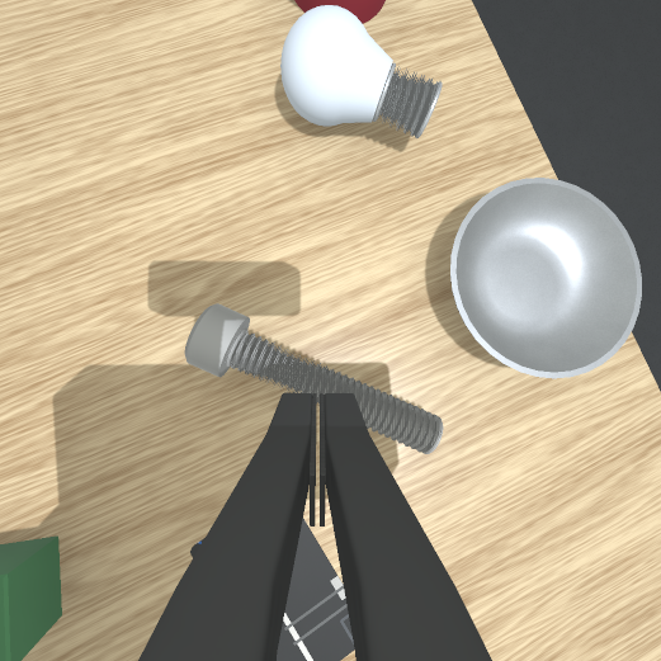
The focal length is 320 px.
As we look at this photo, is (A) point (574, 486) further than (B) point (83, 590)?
Yes

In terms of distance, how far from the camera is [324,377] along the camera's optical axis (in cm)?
15.0

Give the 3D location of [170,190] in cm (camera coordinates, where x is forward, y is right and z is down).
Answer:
(17.0, -8.5, -7.4)

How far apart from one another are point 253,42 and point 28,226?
0.516 feet

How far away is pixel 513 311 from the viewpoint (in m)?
0.18

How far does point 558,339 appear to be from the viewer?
7.08 inches

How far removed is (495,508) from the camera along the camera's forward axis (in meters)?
0.17

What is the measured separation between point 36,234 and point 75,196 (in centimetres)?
2.7

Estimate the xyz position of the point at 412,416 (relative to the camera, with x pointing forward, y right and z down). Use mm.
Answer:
(151, 38, 41)

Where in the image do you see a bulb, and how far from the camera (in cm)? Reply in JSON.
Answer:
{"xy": [349, 75], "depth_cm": 14.6}

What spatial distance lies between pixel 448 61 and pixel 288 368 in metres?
0.21

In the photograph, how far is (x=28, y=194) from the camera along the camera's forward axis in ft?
0.53

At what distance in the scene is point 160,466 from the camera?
0.515 ft

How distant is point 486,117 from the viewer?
196 mm

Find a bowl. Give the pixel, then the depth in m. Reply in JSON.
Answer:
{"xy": [546, 278], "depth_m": 0.186}

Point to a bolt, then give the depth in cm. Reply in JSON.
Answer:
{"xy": [246, 353], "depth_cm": 14.4}

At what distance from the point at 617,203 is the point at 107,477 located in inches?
60.57

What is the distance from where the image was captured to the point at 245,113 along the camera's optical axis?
7.04 inches
